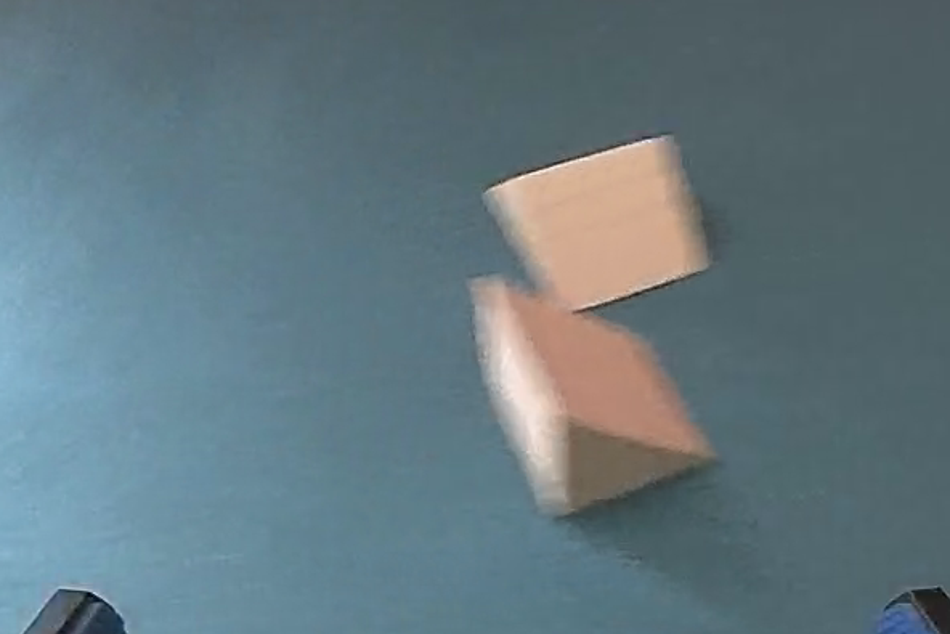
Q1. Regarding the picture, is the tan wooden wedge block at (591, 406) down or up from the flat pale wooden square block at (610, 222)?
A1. down

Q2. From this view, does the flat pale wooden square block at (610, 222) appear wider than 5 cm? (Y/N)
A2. N

